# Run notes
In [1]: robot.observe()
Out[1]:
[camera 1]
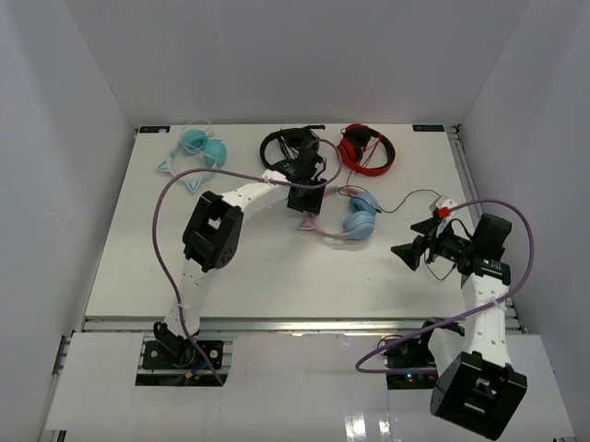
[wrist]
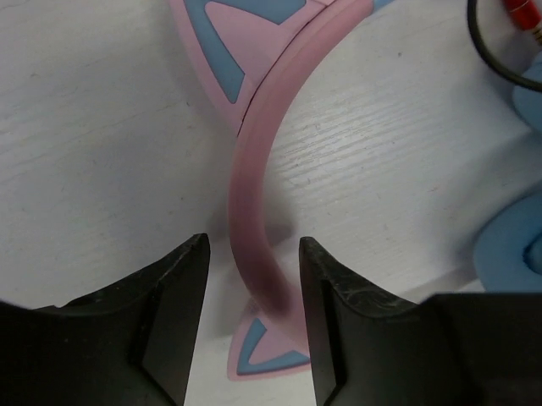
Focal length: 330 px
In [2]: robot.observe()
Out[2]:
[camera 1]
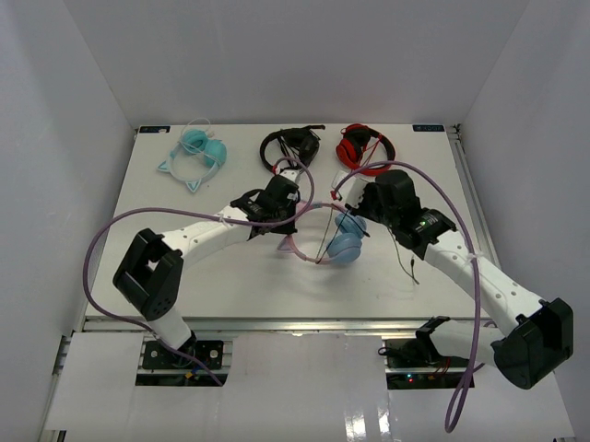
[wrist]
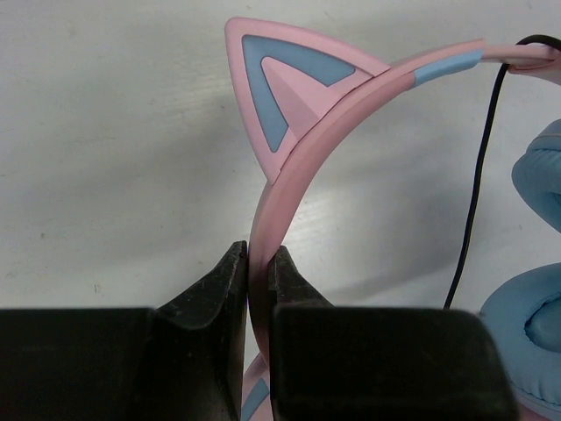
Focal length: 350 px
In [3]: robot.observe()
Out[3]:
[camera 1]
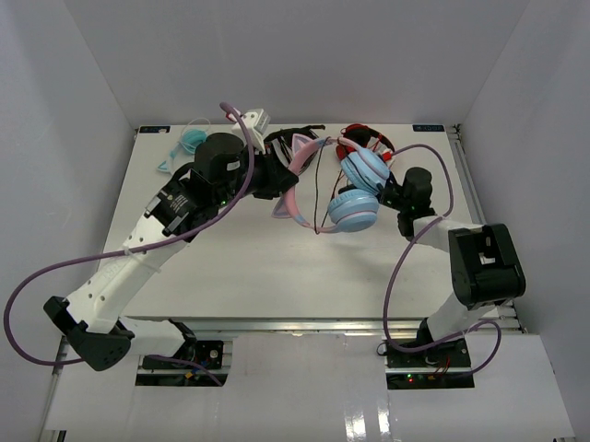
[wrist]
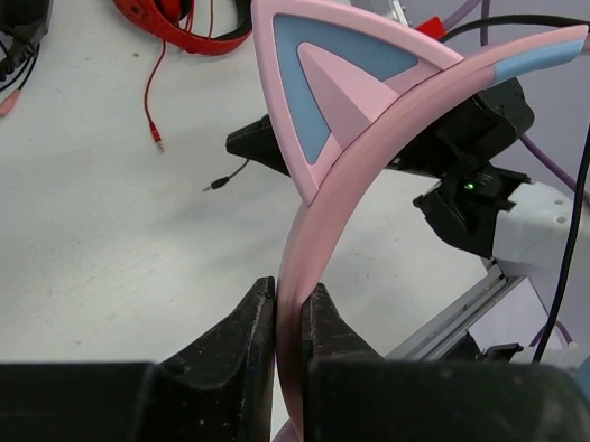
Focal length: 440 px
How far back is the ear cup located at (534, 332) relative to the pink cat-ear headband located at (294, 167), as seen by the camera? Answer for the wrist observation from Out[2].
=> Roughly 4.8 centimeters farther from the camera.
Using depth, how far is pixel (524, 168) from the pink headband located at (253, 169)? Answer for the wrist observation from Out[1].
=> The distance is about 14.5 centimeters.
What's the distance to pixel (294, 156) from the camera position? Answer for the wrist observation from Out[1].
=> Its depth is about 14.5 centimeters.
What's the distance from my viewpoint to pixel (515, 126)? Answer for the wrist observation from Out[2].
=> Maybe 25.1 centimeters.
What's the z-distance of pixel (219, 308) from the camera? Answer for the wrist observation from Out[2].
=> It's 8.0 centimeters away.
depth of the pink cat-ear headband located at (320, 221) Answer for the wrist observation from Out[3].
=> Estimated at 11.7 centimeters.
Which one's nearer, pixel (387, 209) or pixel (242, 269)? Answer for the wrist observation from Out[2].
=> Pixel (242, 269), I think.
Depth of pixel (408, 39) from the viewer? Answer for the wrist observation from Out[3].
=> It's roughly 10.8 centimeters from the lens.
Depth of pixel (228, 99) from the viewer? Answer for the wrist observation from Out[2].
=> Close to 20.8 centimeters.
